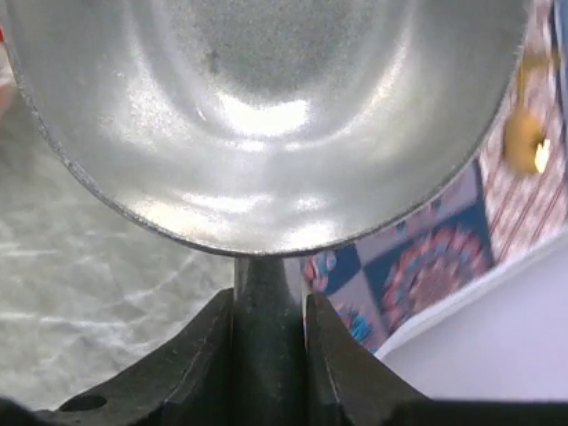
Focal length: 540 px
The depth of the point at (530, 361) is 17.6 in.
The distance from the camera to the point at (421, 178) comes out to 3.9 in.
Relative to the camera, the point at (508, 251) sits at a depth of 18.8 in.
